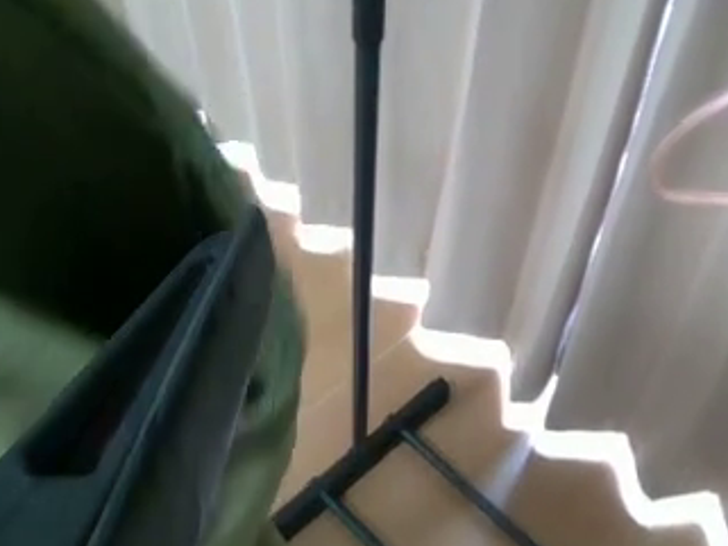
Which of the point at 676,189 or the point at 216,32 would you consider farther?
the point at 216,32

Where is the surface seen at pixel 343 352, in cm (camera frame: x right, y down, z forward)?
(-2.7, 13.3, 125.4)

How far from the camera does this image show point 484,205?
3.080 ft

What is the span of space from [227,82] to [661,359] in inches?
29.93

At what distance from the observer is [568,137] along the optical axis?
0.787 meters

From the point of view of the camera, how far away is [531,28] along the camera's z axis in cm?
73.8

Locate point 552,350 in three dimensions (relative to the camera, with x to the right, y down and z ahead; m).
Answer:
(0.279, 0.114, 1.064)

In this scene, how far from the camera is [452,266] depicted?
3.501 ft

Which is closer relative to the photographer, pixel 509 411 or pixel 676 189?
pixel 676 189

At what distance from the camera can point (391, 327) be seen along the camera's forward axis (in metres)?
1.284

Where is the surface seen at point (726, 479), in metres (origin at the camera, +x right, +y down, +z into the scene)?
(0.481, 0.276, 0.918)

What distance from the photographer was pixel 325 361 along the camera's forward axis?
49.23 inches

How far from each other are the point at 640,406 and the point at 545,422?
0.221m

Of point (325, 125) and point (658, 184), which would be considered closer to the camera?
point (658, 184)

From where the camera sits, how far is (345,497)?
111.0cm

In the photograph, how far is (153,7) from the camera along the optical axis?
1208 mm

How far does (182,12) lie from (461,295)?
0.587 m

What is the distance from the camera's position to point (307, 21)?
97.5 cm

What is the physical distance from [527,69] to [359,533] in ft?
2.253

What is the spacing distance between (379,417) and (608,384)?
0.378 metres

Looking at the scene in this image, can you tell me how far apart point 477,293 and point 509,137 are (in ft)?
0.976
